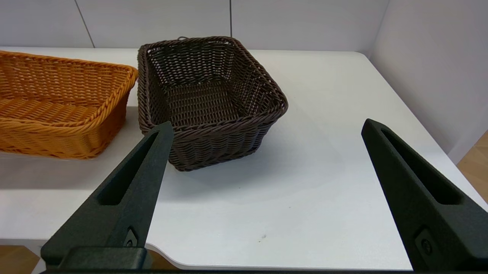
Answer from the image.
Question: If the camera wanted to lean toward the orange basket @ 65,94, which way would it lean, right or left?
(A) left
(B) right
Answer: A

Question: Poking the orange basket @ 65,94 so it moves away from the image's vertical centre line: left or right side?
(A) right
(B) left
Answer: A

